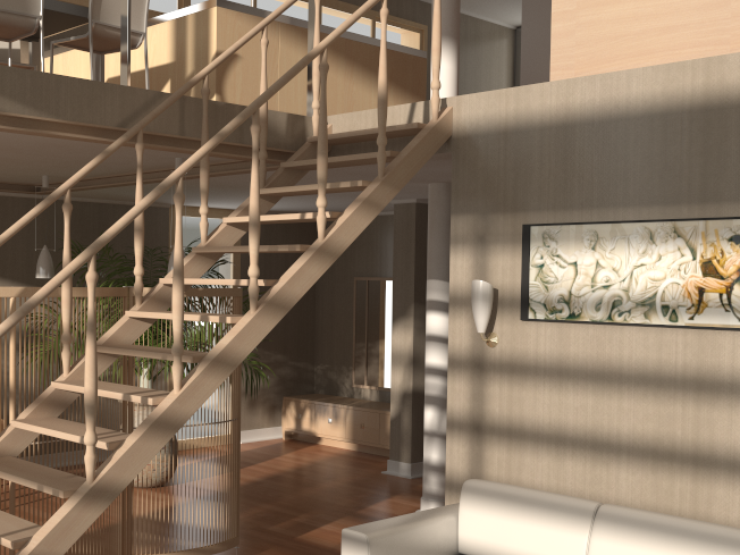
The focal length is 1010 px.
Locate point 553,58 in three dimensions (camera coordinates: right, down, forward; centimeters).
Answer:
(94, -113, 534)

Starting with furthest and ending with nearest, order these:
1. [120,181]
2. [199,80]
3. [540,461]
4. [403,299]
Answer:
[403,299] → [120,181] → [199,80] → [540,461]

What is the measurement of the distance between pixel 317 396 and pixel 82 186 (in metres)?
3.72

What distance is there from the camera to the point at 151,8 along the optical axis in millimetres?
9463

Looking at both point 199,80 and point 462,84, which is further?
point 462,84

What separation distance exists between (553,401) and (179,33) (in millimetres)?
3954

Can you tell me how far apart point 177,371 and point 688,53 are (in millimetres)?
2775

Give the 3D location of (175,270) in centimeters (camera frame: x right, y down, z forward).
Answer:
(-83, -3, 423)

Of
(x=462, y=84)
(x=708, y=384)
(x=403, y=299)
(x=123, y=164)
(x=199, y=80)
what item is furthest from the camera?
(x=462, y=84)

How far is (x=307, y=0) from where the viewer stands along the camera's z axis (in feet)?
35.8

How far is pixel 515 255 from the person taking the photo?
5235mm

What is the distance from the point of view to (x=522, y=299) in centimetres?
518

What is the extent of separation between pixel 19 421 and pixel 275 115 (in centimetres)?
242

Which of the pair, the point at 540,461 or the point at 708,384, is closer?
the point at 708,384

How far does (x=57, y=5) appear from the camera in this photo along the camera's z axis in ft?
20.8

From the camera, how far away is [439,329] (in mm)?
7227

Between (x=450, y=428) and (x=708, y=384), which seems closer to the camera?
(x=708, y=384)

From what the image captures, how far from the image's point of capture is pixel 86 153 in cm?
634

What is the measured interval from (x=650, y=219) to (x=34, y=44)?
4.62 meters

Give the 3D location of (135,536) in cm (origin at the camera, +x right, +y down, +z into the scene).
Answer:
(-153, 170, 645)

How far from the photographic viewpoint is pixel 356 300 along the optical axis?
1061 cm

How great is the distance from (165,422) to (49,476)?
21.9 inches

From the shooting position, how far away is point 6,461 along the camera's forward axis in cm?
449
